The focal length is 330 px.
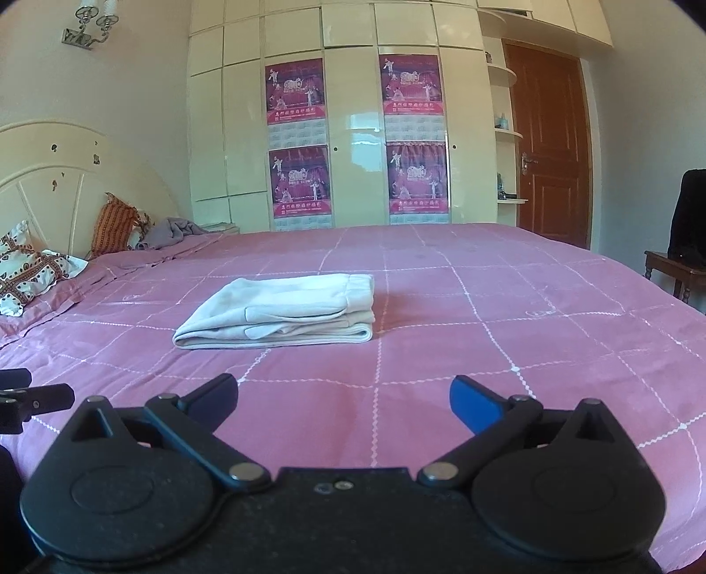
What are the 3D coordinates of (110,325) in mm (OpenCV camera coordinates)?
(-467, 47, 522)

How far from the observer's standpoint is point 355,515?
4.6 centimetres

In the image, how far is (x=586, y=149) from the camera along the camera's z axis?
2.200 meters

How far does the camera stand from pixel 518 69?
201.5 cm

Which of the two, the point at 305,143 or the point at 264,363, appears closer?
the point at 264,363

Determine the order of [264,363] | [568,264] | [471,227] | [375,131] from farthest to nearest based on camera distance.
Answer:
1. [375,131]
2. [471,227]
3. [568,264]
4. [264,363]

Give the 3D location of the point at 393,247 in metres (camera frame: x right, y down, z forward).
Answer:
(0.144, -0.166, 0.987)

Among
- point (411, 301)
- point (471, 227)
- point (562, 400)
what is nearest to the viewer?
point (562, 400)

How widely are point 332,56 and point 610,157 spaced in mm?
2531

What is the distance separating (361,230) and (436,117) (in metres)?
1.180

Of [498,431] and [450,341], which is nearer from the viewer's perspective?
[498,431]

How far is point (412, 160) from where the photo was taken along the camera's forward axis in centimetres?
200.4

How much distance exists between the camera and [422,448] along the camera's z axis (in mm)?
239

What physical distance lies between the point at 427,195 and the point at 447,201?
0.470ft

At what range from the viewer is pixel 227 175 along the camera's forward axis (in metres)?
2.076

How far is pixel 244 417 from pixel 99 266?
100.6cm

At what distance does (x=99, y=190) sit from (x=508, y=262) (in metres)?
1.707

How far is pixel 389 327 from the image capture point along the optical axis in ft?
1.537

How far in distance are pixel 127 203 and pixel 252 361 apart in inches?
61.52

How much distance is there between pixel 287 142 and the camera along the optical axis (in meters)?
1.990

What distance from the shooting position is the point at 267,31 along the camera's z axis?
5.518 ft

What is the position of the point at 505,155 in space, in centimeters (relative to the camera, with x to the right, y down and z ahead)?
(128.1, -118.1, 221.4)

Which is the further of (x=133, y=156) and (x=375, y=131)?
(x=375, y=131)
